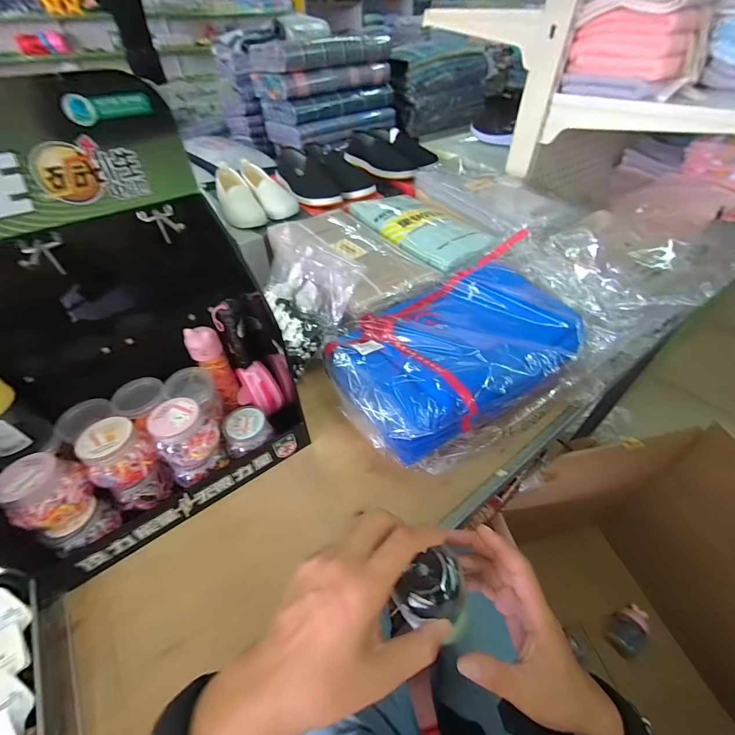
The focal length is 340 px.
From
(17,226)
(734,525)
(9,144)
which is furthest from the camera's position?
(734,525)

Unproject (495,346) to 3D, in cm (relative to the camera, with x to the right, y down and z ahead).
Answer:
(17.1, -2.8, 45.5)

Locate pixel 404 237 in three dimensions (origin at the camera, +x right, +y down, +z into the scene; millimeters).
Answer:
(74, -262, 686)

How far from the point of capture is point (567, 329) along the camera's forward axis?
0.457 metres

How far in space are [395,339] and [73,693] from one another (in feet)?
1.557

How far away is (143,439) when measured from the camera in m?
0.377

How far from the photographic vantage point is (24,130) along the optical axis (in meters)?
0.265

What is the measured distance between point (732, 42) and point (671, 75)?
193 millimetres

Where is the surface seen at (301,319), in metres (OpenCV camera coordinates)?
(-0.113, -0.083, 0.583)

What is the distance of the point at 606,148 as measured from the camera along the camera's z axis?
1.088 meters

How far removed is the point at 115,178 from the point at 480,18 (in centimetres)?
92.7

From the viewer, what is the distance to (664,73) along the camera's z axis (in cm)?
63.1

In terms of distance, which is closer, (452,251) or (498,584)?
(498,584)

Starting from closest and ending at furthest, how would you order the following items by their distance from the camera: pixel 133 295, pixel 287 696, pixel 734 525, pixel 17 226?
1. pixel 287 696
2. pixel 17 226
3. pixel 734 525
4. pixel 133 295

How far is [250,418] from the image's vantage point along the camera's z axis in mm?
441

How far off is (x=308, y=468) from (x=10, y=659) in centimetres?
30.9

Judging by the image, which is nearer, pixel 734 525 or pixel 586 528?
pixel 734 525

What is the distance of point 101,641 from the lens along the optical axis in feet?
1.095

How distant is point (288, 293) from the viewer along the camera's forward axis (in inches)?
25.02

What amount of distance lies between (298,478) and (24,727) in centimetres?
29.4

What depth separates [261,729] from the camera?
177 mm

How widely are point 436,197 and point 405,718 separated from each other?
3.194 ft

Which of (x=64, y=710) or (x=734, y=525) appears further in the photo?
(x=734, y=525)
